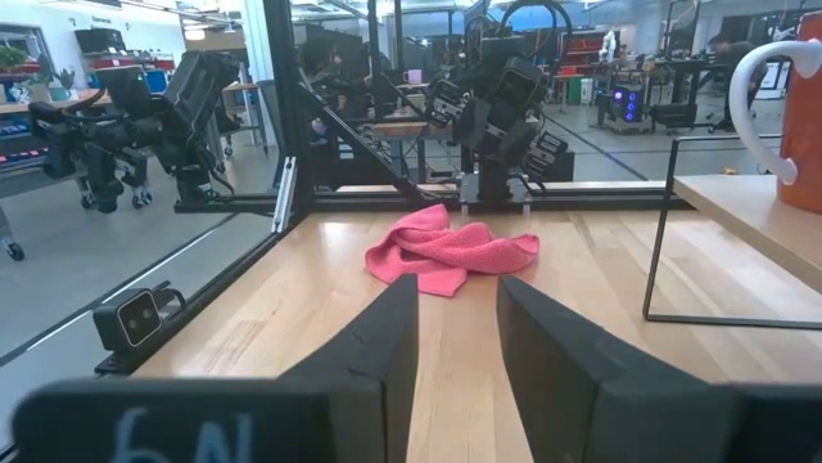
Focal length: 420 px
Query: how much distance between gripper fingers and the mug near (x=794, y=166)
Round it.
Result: 0.30 metres
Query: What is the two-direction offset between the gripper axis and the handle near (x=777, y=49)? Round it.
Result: 0.21 metres right, then 0.07 metres up
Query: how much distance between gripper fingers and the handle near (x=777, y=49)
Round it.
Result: 0.29 metres
